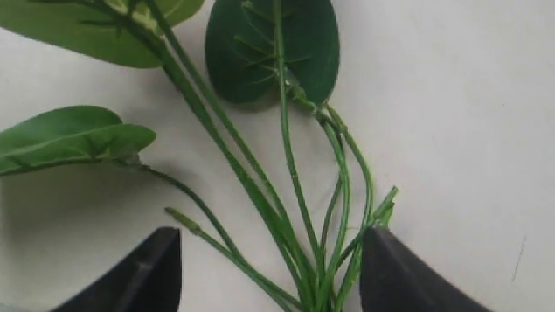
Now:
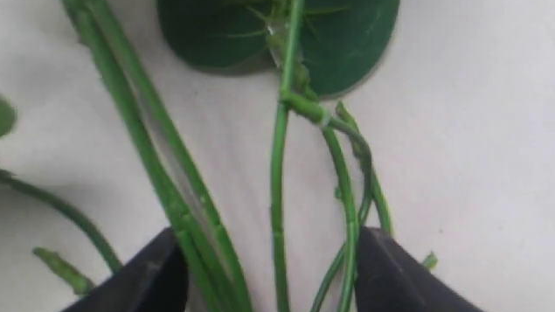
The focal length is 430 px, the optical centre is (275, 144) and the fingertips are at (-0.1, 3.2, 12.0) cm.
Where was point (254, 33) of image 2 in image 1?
[267, 78]
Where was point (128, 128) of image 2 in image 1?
[208, 132]
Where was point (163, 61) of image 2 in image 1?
[219, 100]
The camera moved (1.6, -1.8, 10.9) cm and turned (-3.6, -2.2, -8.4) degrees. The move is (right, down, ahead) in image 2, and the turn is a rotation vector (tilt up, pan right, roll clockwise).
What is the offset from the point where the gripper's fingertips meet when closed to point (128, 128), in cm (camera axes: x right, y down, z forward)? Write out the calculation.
Match in image 1: (208, 132)
Lens distortion: small
Without the rotation = (208, 132) rotated by (3.6, 2.2, 8.4) degrees = (229, 97)
Parallax in x = 229 − 128 = 101 px
Pixels from centre = 229 − 275 = -46 px
Depth = (focal length × move right − pixels from centre × move ahead) / parallax = (430 × 1.6 − (-46) × 10.9) / 101 = (688 − (-501.4)) / 101 = 1189.4 / 101 = 11.8 cm
Right of the camera = (x − centre x) × depth / focal length = (128 − 275) × 11.8 / 430 = -4.0 cm
Down from the camera = (y − centre y) × depth / focal length = (128 − 144) × 11.8 / 430 = -0.4 cm
Offset = (right, down, depth) − fingertips = (-4.0, -0.4, 11.8) − (-0.1, 3.2, 12.0) = (-3.9, -3.6, -0.2) cm
Between the fingers? no
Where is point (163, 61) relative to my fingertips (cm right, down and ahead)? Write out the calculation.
Match in image 1: (219, 100)
Lens distortion: small
Without the rotation = (219, 100) rotated by (3.6, 2.2, 8.4) degrees = (244, 66)
Parallax in x = 244 − 163 = 81 px
Pixels from centre = 244 − 275 = -31 px
Depth = (focal length × move right − pixels from centre × move ahead) / parallax = (430 × 1.6 − (-31) × 10.9) / 81 = (688 − (-337.9)) / 81 = 1025.9 / 81 = 12.7 cm
Right of the camera = (x − centre x) × depth / focal length = (163 − 275) × 12.7 / 430 = -3.3 cm
Down from the camera = (y − centre y) × depth / focal length = (61 − 144) × 12.7 / 430 = -2.5 cm
Offset = (right, down, depth) − fingertips = (-3.3, -2.5, 12.7) − (-0.1, 3.2, 12.0) = (-3.2, -5.7, 0.7) cm
Between the fingers? no
